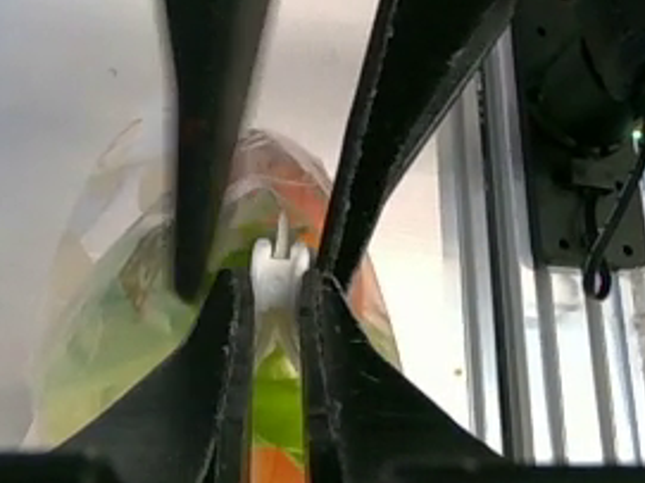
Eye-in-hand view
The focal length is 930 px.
(1) If I'm looking through this camera, how far away is the zipper at pixel (279, 270)?
Options: 52.9 cm | 15.3 cm | 28.5 cm
Solution: 15.3 cm
(2) Nearer to camera: point (527, 60), or point (246, 270)?
Options: point (527, 60) | point (246, 270)
Solution: point (246, 270)
(3) Point (386, 427) — depth?
Options: 26.0 cm | 18.2 cm | 12.7 cm | 8.8 cm
Solution: 8.8 cm
(4) Who's closer to the camera, point (427, 215) or point (203, 448)?
Options: point (203, 448) | point (427, 215)
Solution: point (203, 448)
(5) What's the distance between the zipper at pixel (279, 270) and point (527, 60)?
Options: 62.3 cm | 44.0 cm | 88.1 cm
Solution: 44.0 cm
(6) Can you tell me whether point (641, 27) or point (255, 1) is closer to the camera?
Options: point (255, 1) | point (641, 27)
Solution: point (255, 1)
